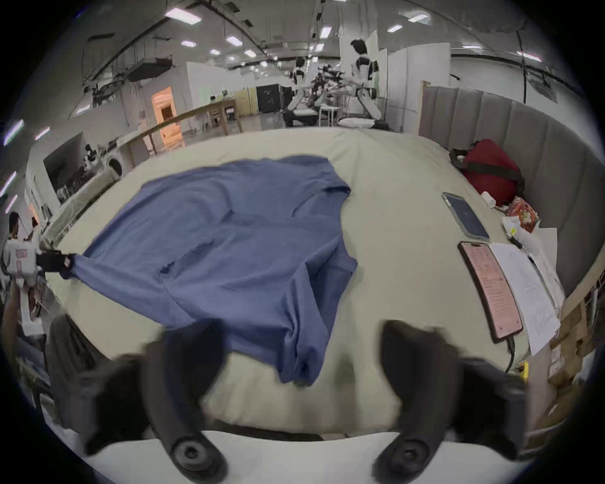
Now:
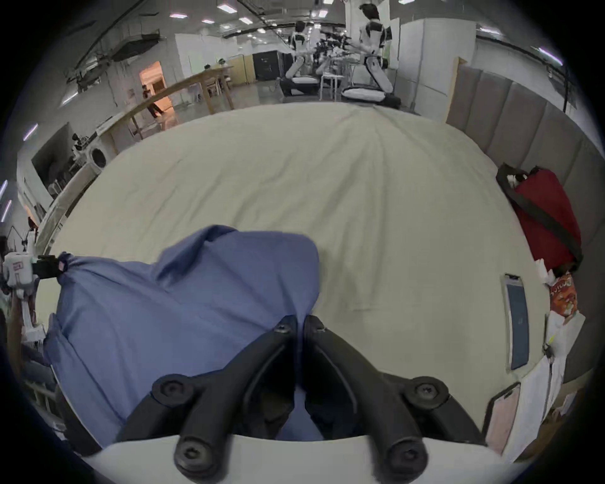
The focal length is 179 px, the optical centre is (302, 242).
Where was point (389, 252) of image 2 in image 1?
[358, 178]
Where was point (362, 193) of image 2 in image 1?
[344, 162]
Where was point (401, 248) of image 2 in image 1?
[365, 177]
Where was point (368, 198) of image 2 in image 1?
[348, 163]
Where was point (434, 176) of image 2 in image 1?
[391, 158]
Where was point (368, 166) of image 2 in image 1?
[349, 154]
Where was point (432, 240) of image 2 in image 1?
[384, 177]
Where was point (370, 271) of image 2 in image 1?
[348, 182]
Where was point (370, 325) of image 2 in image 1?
[350, 196]
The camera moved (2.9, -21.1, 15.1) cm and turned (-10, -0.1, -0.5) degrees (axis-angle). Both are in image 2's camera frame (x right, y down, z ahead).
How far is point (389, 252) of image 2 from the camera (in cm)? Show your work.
Same point in image 1: (358, 178)
Lens distortion: too large to triangulate
Depth by eye ≈ 18.3 cm
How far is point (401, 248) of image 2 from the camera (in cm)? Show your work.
Same point in image 1: (365, 177)
Lens distortion: too large to triangulate
Depth by eye ≈ 18.5 cm
